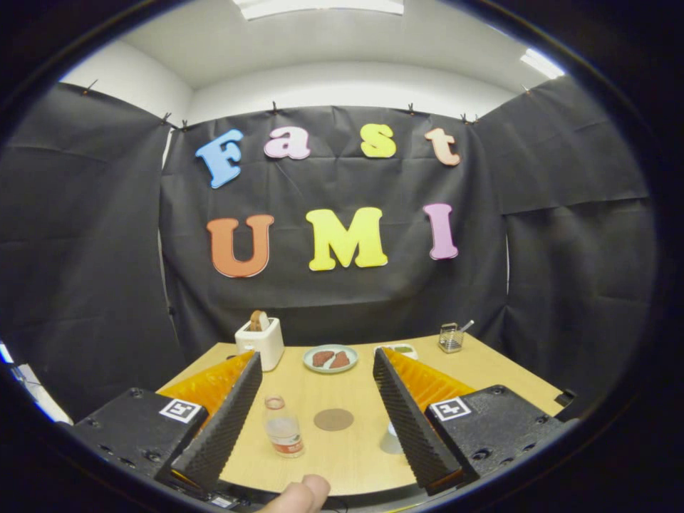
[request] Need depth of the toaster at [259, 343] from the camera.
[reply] around 658 millimetres
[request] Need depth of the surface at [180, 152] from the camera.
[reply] around 942 millimetres
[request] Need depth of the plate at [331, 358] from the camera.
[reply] around 756 millimetres
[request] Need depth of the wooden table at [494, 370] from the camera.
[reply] around 554 millimetres
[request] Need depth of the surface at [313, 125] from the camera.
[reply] around 1060 millimetres
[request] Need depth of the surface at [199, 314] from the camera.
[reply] around 933 millimetres
